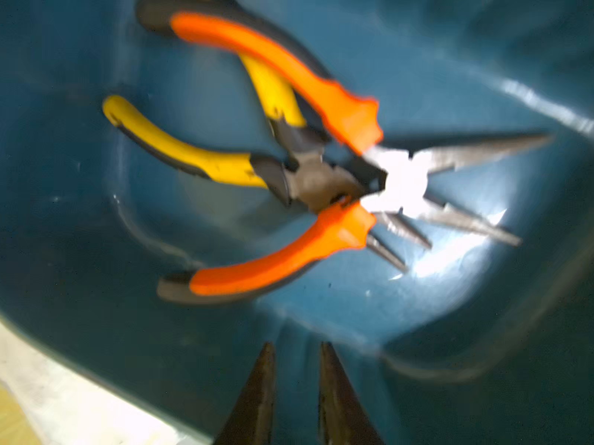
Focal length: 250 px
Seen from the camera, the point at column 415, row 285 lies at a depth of 12.9 cm.
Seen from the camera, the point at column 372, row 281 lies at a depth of 13.2 cm.
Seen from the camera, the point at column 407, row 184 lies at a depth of 10.0 cm.
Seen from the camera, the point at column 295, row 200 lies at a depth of 12.3 cm.
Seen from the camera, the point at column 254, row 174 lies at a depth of 11.0 cm.
